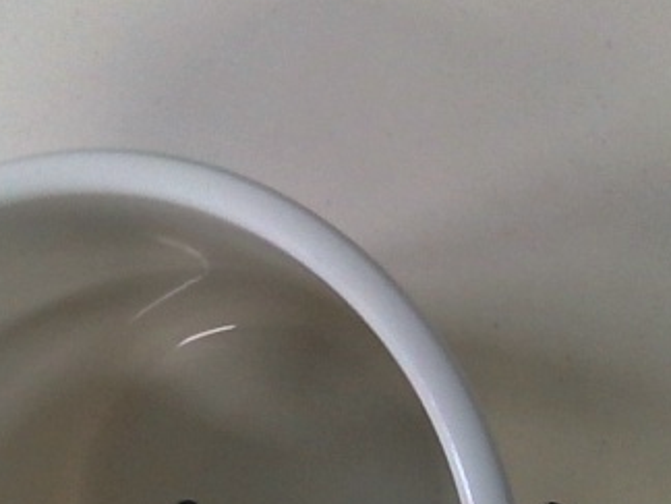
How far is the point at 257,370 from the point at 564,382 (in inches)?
2.43

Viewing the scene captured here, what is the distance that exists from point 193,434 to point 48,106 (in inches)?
3.34

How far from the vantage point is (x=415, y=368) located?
0.256ft

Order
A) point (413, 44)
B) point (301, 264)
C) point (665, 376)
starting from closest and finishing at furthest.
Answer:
1. point (301, 264)
2. point (665, 376)
3. point (413, 44)

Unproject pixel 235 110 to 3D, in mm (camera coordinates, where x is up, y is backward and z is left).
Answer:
(31, -186, 22)

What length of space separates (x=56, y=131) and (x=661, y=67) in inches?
5.20

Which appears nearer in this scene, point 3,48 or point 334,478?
point 334,478

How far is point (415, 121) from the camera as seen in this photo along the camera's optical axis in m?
0.179

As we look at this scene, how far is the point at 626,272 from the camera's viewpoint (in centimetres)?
16.5

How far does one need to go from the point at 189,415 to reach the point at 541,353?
7.3 centimetres

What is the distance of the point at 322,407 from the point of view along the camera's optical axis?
167 millimetres

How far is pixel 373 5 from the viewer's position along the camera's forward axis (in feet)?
0.612

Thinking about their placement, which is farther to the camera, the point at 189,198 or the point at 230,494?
the point at 230,494

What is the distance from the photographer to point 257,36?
19.0 cm

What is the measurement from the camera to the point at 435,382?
77mm

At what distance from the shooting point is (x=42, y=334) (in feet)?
0.445

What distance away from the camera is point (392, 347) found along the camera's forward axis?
7.9 cm

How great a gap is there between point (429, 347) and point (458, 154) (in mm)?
103

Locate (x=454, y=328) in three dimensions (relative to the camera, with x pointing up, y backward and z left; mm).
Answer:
(-16, -168, -24)

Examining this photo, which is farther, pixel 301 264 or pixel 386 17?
pixel 386 17

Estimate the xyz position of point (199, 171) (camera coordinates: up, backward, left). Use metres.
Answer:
(0.008, -0.088, 0.014)

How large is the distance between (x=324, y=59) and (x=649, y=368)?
0.094 metres

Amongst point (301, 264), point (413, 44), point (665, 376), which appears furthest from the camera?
point (413, 44)
